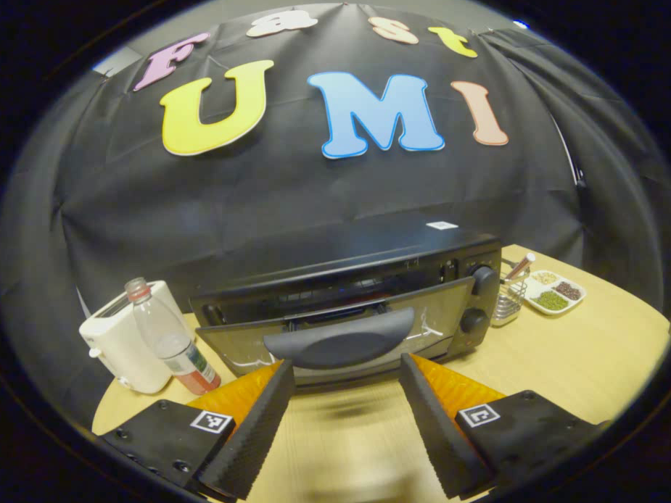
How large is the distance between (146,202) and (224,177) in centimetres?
24.8

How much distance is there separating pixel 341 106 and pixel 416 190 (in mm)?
330

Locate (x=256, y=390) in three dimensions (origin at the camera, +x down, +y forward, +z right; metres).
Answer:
(0.083, 0.097, -0.043)

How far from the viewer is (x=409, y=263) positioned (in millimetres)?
197

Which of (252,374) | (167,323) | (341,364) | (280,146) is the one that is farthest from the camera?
(280,146)

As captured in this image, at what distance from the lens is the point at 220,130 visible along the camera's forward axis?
461mm

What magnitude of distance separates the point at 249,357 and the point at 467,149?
30.95 inches

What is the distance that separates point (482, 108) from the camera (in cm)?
55.7

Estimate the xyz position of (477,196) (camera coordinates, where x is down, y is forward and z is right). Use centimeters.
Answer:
(-19.7, 59.9, 43.5)

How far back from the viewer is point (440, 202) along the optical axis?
0.59m

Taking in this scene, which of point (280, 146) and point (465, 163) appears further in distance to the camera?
point (465, 163)

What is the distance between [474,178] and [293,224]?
21.94 inches

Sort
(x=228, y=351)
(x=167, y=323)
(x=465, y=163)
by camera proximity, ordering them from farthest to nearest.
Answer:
(x=465, y=163), (x=167, y=323), (x=228, y=351)

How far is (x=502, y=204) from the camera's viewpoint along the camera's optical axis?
61.4 cm

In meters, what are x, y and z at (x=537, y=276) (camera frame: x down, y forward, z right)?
(0.062, 0.387, 0.473)

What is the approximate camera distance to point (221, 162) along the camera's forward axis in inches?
19.04

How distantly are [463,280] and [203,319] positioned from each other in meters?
0.24

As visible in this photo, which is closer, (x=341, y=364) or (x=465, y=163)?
(x=341, y=364)

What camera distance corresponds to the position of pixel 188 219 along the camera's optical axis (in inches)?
19.79

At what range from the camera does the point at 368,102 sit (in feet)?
1.69

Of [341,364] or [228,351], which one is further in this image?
[228,351]

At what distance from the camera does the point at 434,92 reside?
53.3 centimetres

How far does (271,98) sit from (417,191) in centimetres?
49.1
